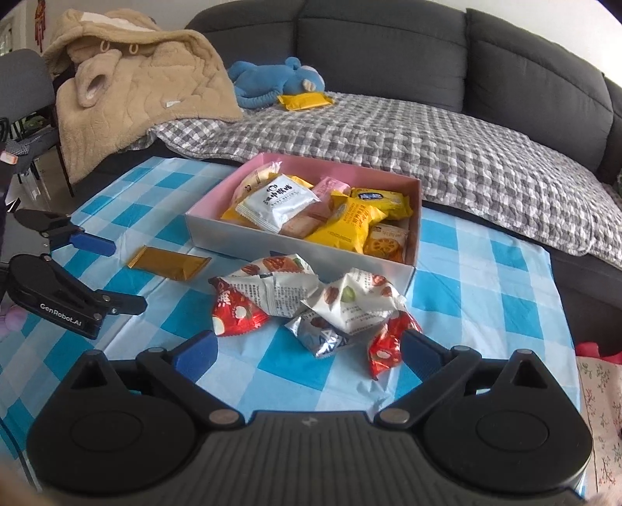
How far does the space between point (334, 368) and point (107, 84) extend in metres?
0.905

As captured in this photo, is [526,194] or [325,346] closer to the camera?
[325,346]

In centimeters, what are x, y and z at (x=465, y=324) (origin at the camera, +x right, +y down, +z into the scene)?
(15.5, 5.9, 25.3)

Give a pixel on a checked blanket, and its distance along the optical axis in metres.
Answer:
(389,132), 0.455 metres

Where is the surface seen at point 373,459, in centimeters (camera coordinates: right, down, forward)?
(1.2, 3.6, 4.4)

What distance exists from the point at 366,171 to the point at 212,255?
24.3cm

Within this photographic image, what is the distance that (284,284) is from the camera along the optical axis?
222mm

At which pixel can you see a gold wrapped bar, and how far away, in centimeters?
(169, 264), 30.3 centimeters

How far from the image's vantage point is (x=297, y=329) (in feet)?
0.792

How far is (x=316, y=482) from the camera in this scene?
38mm

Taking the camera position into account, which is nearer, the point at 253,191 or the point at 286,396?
the point at 286,396

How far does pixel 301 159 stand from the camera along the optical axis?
0.421m

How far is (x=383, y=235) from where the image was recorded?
1.074ft

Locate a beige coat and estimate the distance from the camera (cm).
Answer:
(128, 90), 58.5 cm

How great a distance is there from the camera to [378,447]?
4.7 cm

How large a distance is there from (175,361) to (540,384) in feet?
0.383

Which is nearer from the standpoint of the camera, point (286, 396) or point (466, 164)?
point (286, 396)

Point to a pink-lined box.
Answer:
(218, 238)

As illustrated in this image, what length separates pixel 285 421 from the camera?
5.5 centimetres

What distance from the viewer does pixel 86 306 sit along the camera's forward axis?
163mm

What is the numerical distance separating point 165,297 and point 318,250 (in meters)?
0.168
